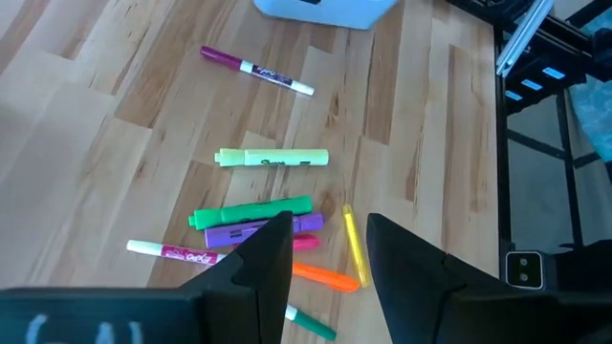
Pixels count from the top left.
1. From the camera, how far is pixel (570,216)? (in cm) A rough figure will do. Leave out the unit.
181
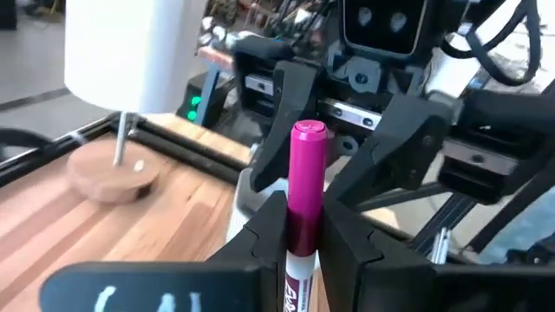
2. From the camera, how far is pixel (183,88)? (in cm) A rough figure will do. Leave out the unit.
42
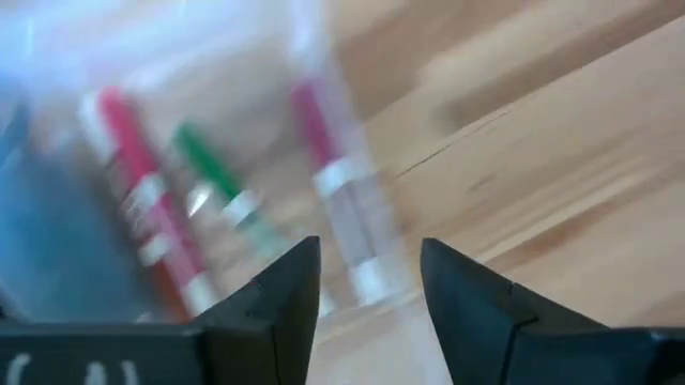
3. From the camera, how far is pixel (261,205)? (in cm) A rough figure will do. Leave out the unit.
20
